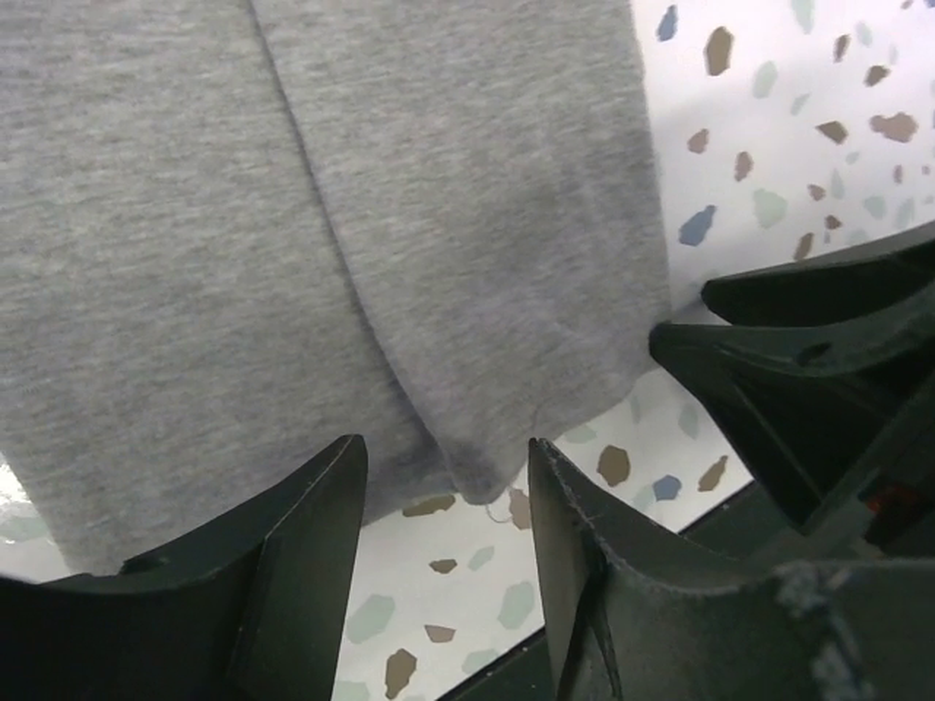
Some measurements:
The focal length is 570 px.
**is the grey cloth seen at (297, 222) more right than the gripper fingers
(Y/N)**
N

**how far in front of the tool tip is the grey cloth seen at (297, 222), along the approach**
around 0.051 metres

